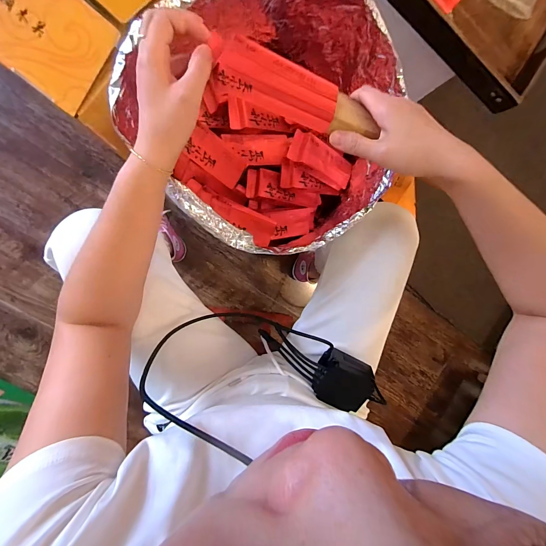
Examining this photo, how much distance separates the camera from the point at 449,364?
3.580ft

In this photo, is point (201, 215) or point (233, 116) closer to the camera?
point (201, 215)

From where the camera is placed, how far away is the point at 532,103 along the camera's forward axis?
4.095 ft

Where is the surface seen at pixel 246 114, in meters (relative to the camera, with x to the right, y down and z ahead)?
(-0.043, -0.260, 0.475)

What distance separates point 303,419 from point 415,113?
12.88 inches

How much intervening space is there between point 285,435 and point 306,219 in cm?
39.1

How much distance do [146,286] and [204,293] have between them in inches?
17.82

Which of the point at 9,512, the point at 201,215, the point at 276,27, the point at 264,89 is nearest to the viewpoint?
the point at 9,512

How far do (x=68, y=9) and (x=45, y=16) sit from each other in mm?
35

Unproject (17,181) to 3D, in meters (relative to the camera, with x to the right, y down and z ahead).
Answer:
(-0.632, -0.227, 0.714)

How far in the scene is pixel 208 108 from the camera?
1.633 feet

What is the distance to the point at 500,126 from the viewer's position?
1.211 m

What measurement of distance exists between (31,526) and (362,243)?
452mm

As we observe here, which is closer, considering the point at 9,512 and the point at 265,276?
the point at 9,512

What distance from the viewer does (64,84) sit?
1.501 ft

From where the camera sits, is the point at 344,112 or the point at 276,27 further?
the point at 276,27

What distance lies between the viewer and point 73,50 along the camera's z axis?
1.463ft

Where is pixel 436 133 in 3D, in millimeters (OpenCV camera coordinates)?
(157, -134, 277)

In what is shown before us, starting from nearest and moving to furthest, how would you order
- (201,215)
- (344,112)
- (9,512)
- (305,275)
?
(9,512) < (344,112) < (201,215) < (305,275)

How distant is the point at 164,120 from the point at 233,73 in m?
0.077

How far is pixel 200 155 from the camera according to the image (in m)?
0.486

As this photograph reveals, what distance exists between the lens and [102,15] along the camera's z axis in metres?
0.437

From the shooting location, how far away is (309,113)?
0.291 metres
